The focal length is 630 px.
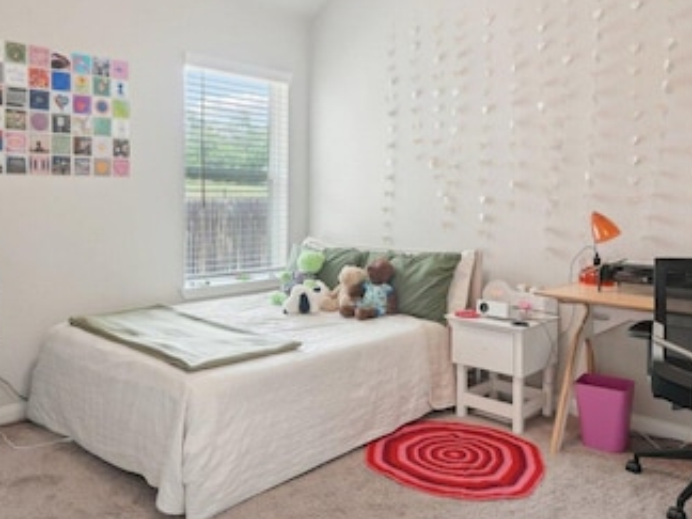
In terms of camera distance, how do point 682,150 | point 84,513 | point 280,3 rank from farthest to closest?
point 280,3
point 682,150
point 84,513

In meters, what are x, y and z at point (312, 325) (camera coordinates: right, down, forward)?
(-0.18, 0.33, 3.34)

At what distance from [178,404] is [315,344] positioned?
77 cm

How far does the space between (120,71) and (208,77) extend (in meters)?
0.62

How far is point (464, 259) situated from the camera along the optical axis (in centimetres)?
359

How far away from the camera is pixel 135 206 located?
3.61 meters

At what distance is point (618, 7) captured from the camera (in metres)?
3.06

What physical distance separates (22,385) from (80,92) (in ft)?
5.06

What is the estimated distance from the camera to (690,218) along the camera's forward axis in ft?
9.79

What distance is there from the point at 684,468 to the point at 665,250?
95 cm

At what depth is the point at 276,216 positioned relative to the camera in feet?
14.6

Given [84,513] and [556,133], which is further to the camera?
[556,133]

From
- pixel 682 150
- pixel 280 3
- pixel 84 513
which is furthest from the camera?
pixel 280 3

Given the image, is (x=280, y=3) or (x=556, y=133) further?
(x=280, y=3)

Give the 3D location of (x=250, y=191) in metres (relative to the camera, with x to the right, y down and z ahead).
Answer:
(-0.65, -0.48, 4.27)

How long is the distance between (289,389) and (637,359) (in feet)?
5.81

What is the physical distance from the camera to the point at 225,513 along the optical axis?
2.41 metres

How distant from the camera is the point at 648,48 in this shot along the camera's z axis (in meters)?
3.00

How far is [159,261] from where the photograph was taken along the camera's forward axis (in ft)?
12.3

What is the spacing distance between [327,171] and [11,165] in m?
2.06

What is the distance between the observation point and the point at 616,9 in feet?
10.1

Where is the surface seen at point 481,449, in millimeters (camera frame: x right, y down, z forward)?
(606, 838, 2986)

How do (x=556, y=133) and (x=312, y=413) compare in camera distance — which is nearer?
(x=312, y=413)
